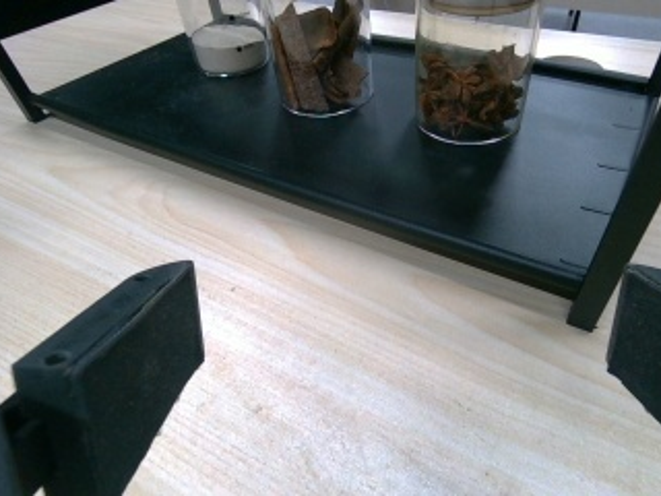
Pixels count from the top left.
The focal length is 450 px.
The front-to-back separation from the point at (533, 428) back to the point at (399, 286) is 2 in.
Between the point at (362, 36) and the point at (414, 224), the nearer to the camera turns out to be the point at (414, 224).
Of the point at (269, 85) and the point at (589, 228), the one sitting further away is the point at (269, 85).
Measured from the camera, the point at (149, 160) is 12 in away.
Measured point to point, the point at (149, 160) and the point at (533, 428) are 10 in apart.
